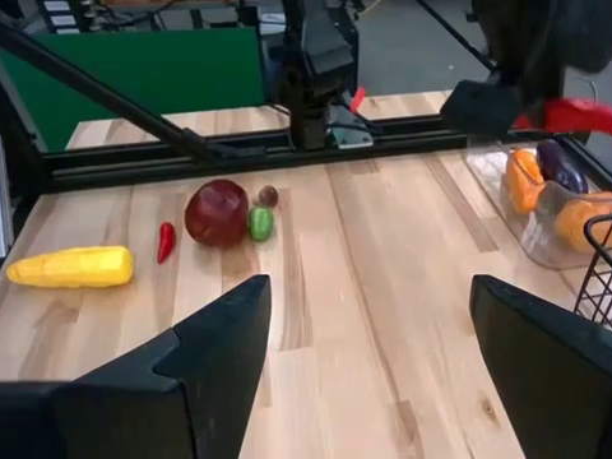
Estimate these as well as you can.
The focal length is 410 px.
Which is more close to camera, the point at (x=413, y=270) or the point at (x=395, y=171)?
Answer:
point at (x=413, y=270)
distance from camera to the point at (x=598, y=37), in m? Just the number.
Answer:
0.281
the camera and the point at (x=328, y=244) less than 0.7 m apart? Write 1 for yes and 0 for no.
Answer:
1
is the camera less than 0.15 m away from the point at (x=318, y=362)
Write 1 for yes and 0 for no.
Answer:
0
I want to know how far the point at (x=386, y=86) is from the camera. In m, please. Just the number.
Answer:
2.557
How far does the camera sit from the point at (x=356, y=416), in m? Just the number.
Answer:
0.328
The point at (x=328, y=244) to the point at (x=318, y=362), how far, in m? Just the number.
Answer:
0.146
